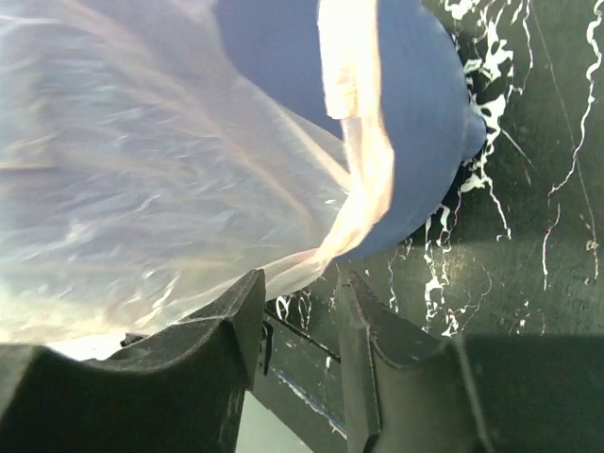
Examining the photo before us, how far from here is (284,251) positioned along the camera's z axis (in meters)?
0.167

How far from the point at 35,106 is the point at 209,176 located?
52 millimetres

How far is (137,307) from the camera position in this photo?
142mm

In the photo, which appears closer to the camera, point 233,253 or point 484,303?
point 233,253

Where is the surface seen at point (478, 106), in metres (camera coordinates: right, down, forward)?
(0.125, -0.085, 0.285)

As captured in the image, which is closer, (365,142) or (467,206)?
(365,142)

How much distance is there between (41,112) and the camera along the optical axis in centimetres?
11.1

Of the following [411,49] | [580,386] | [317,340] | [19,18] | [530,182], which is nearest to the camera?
[580,386]

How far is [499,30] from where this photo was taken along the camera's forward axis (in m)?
0.271

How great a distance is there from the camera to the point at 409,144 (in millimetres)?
225

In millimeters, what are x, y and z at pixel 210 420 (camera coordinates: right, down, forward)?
(-19, 40, 84)

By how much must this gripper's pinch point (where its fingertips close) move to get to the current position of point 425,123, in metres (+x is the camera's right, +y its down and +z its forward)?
(0.071, -0.077, 0.079)

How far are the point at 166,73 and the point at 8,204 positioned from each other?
0.059 meters

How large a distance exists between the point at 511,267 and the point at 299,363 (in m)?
0.285

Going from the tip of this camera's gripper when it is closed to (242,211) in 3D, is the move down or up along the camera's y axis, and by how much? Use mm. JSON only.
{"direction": "up", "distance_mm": 24}

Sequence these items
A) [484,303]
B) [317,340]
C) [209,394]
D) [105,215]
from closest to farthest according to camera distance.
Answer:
[209,394] < [105,215] < [484,303] < [317,340]

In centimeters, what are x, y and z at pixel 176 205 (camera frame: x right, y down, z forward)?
(-4.2, -0.7, 13.8)

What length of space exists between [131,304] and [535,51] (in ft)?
0.892

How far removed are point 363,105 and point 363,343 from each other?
94 millimetres

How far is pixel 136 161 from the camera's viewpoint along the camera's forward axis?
12.8 cm

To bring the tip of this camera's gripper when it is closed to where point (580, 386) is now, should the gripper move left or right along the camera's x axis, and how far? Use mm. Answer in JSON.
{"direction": "right", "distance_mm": 23}

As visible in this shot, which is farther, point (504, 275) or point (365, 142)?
point (504, 275)

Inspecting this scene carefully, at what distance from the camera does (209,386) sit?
83 millimetres

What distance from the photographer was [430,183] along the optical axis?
10.01 inches

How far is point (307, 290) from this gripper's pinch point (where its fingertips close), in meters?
0.314

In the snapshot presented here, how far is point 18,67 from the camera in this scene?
10.6 cm
